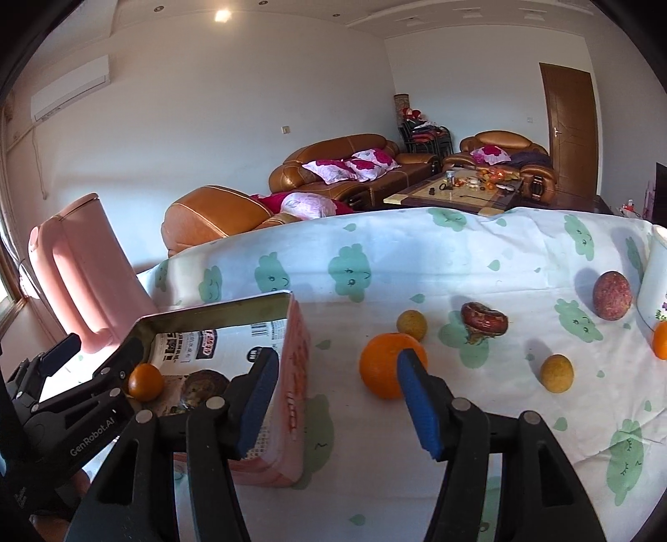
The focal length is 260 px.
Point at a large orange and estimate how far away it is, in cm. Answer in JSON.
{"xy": [386, 369], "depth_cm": 15.5}
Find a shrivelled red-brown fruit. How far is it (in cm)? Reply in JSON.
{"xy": [484, 320], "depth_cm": 17.1}
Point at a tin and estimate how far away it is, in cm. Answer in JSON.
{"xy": [288, 400], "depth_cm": 13.9}
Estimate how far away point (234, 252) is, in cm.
30.8
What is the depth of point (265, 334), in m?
0.242
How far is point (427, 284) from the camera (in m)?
0.249
